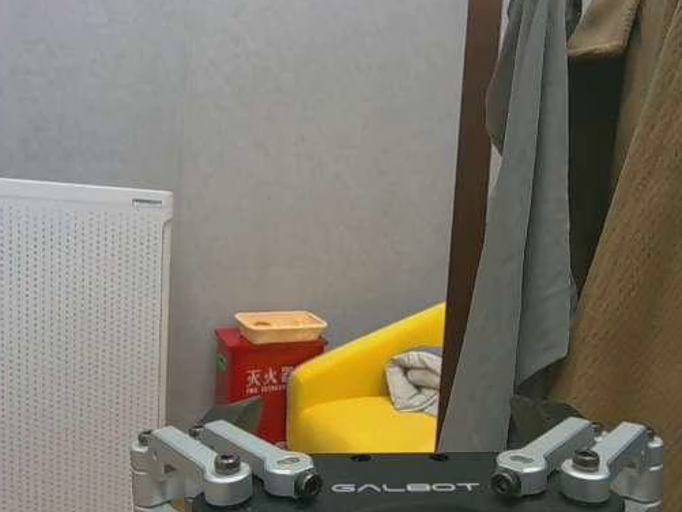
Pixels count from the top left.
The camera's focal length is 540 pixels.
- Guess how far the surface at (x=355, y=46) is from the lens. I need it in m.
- ~2.02 m
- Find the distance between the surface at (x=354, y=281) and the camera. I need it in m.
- ~2.10 m
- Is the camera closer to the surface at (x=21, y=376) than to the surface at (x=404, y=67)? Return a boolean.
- true
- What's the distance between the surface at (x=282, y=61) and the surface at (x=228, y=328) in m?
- ~0.94 m
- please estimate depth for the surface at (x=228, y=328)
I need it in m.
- ~1.84 m
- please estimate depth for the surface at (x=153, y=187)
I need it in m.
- ~1.72 m
